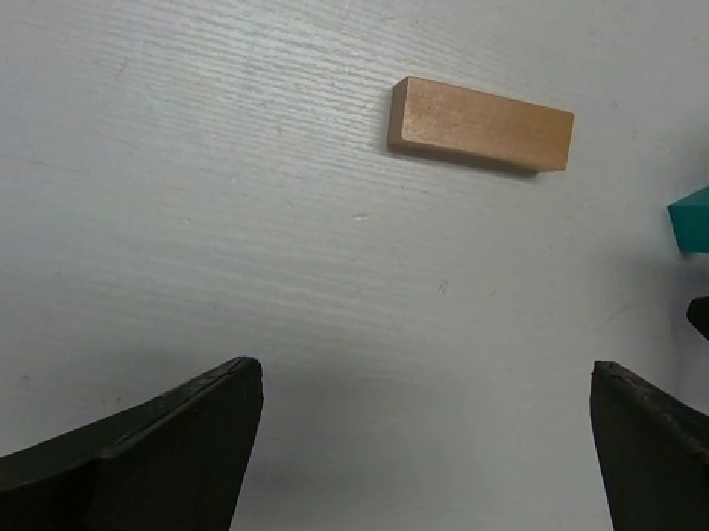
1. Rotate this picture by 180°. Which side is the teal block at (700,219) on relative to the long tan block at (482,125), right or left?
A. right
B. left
B
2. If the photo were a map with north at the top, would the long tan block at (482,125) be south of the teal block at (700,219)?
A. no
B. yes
A
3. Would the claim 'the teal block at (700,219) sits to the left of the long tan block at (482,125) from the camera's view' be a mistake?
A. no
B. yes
B
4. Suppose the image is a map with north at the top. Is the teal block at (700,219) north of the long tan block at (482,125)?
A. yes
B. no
B
